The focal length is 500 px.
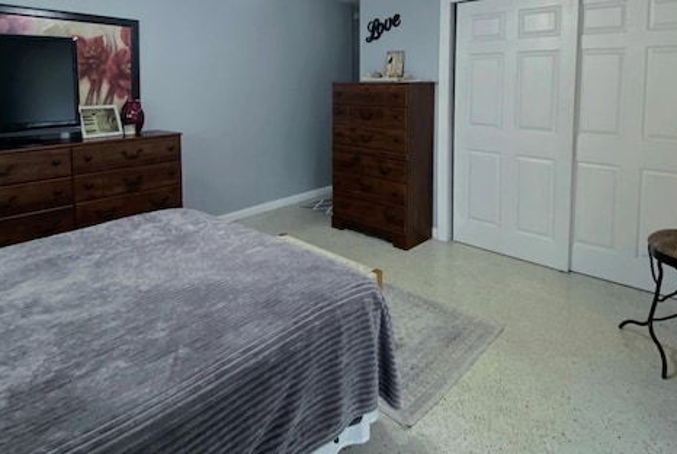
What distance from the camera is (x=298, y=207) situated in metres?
5.47

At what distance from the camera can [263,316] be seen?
143 centimetres

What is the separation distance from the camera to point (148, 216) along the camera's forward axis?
2.32 m

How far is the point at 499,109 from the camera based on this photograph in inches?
155

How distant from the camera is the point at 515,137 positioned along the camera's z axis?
3889mm

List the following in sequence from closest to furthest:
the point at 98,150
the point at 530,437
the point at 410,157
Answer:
the point at 530,437
the point at 98,150
the point at 410,157

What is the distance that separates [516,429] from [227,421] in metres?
1.38

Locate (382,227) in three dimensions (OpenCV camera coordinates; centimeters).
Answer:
(36, 0, 430)

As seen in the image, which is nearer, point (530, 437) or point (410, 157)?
point (530, 437)

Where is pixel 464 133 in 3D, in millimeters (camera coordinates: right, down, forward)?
(1018, -773, 4179)

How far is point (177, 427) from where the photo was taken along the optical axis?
106 centimetres

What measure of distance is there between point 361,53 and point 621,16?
83.7 inches

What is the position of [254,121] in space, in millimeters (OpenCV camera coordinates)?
(-842, -1058, 4947)

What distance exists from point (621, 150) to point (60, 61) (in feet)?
12.2

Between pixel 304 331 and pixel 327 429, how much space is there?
33 centimetres

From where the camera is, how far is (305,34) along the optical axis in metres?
5.30

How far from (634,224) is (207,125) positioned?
3.40m

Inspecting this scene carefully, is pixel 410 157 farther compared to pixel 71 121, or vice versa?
pixel 410 157

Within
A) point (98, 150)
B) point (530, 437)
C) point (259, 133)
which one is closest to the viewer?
point (530, 437)

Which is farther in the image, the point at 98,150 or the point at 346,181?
the point at 346,181

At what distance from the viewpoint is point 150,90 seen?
3.95 metres

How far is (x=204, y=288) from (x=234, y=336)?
0.33 meters

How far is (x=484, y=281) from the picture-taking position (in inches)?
141
